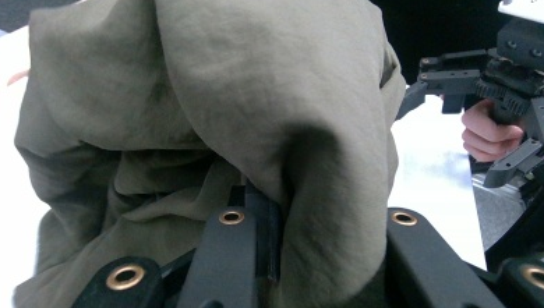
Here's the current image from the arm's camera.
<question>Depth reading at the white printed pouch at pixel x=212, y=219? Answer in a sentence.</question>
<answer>I'd need a view that shows the white printed pouch, and this one doesn't.</answer>
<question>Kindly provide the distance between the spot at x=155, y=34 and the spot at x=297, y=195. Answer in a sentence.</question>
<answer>It's about 5.8 centimeters.</answer>
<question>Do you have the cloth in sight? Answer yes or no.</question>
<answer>Yes</answer>
